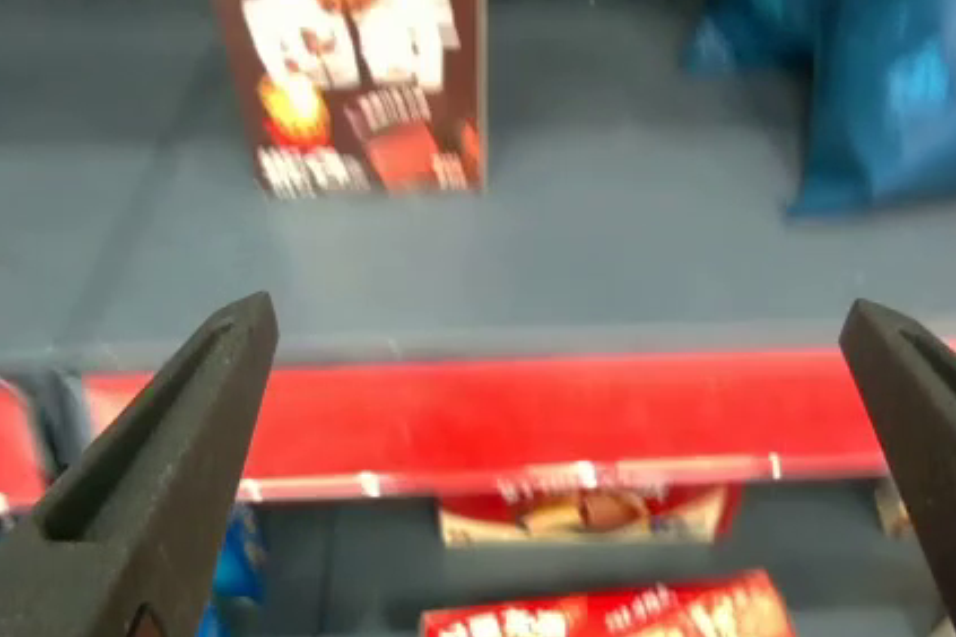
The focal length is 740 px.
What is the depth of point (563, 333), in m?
0.24
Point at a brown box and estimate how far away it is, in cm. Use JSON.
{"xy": [351, 12], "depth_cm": 26.8}
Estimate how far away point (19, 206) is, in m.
0.30
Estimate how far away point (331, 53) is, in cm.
27.6
